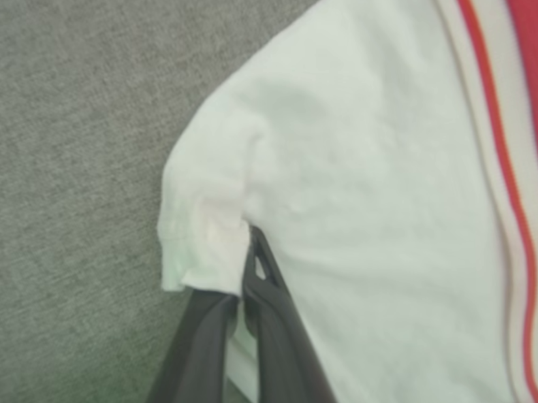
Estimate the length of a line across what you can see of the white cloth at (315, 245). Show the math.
True size ≈ 10.4 cm
Edges: (163, 284), (491, 201)
Apparent size = sqrt((491 - 163)^2 + (284 - 201)^2) = 338 px
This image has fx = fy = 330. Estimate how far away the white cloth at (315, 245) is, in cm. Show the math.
Depth = focal length * true size / apparent size = 330 * 10.4 / 338 = 10.2 cm
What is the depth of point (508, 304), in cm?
10.4
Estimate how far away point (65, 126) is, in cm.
9.0
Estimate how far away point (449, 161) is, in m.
0.10
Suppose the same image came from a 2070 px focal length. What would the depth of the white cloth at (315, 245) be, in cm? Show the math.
Depth = focal length * true size / apparent size = 2070 * 10.4 / 338 = 63.7 cm
